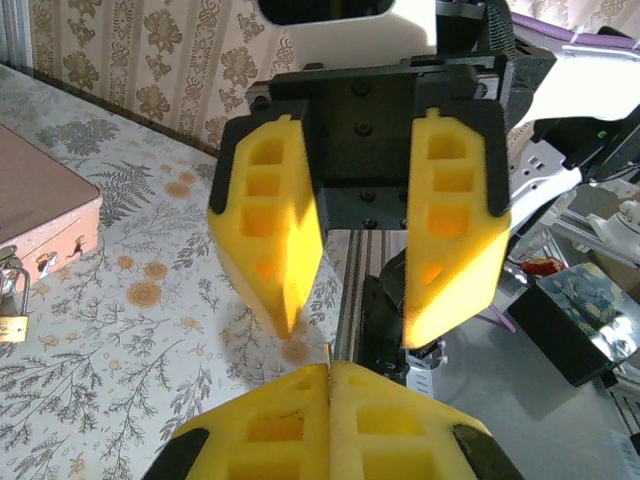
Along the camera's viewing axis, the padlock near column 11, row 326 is 37 centimeters out.
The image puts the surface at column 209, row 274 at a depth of 54 centimeters.
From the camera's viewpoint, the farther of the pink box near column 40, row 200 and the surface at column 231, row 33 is the surface at column 231, row 33.
